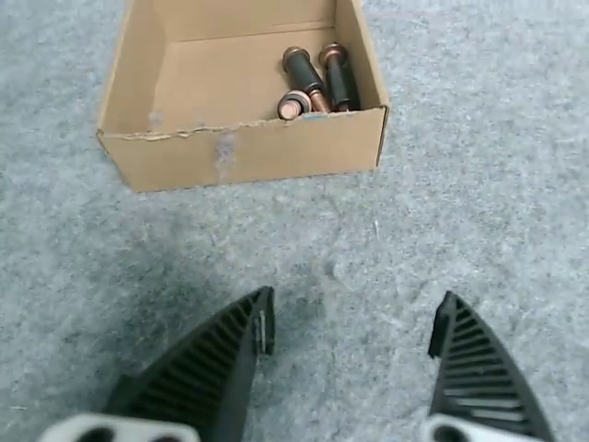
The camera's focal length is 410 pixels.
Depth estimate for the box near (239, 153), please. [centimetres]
~22.7 cm.
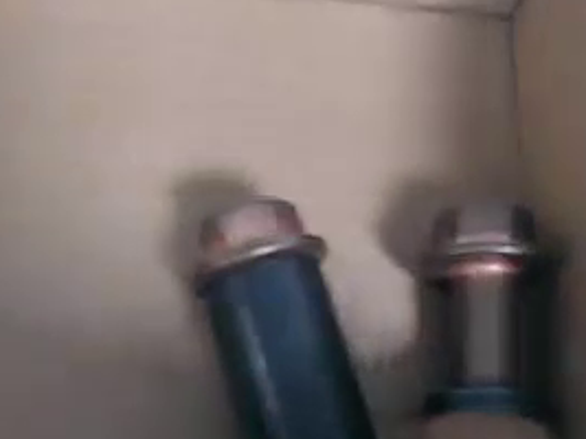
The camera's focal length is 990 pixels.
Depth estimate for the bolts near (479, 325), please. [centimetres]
~14.2 cm.
